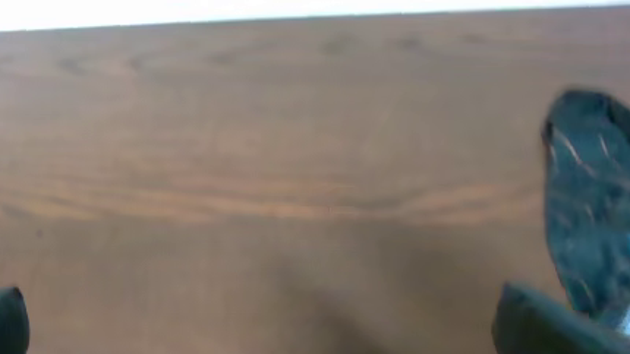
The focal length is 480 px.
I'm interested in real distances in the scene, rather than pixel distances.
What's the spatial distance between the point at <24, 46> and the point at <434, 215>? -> about 56.4 cm
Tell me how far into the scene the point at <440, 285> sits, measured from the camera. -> about 34.7 cm
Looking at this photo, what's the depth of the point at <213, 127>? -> about 46.5 cm
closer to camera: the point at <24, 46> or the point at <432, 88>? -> the point at <432, 88>
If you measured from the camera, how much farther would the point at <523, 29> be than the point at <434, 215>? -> about 18.3 cm
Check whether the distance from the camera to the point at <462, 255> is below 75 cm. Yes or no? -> yes
